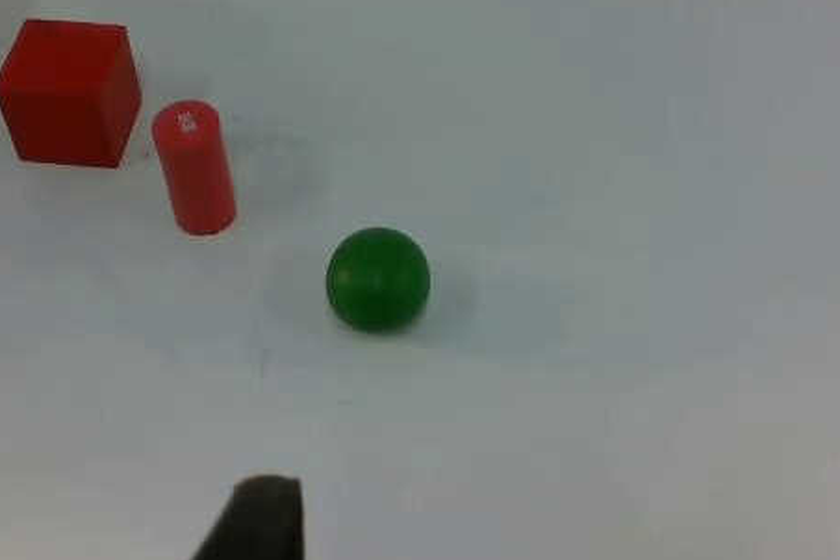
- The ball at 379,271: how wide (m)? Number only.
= 0.041
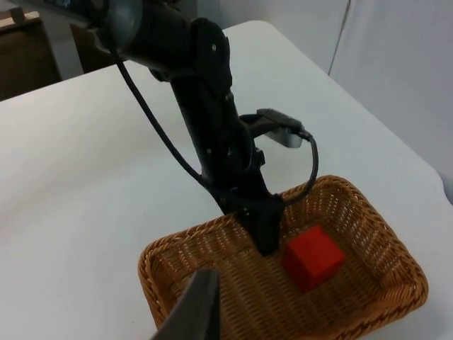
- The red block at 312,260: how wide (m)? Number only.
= 0.068
